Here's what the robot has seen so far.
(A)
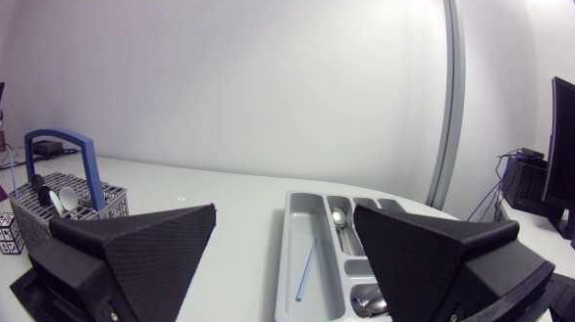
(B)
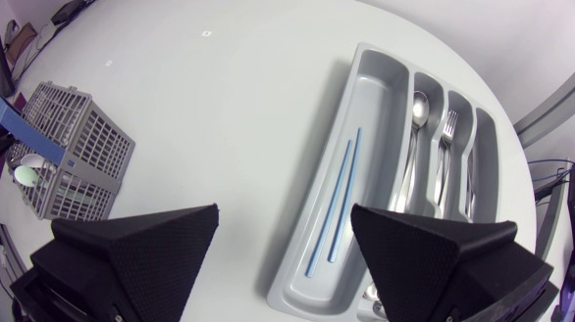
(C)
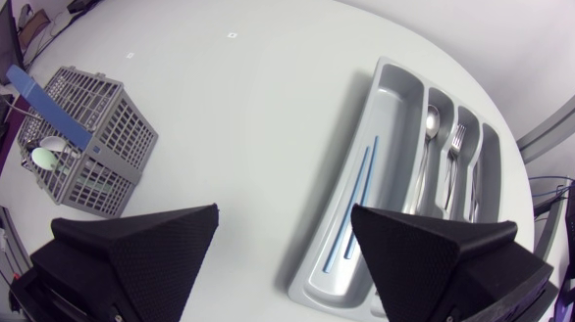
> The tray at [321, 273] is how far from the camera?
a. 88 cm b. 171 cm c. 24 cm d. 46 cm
c. 24 cm
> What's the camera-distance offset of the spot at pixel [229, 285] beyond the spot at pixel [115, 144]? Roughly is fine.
3 cm
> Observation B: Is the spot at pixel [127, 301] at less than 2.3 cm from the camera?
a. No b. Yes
a. No
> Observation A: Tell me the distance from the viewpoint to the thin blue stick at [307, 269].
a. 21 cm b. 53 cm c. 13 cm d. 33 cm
d. 33 cm
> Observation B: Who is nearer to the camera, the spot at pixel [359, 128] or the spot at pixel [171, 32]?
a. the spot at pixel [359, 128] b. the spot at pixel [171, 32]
a. the spot at pixel [359, 128]
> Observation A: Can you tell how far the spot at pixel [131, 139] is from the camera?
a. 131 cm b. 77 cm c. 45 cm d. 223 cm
b. 77 cm
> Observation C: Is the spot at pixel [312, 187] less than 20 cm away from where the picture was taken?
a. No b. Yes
a. No
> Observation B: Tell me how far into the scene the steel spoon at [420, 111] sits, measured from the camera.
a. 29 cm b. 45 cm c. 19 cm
a. 29 cm
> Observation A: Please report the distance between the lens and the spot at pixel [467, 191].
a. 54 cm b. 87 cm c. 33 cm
b. 87 cm
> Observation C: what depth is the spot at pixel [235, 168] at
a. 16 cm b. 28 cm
b. 28 cm
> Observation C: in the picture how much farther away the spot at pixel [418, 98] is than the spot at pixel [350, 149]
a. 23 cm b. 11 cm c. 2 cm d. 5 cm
d. 5 cm
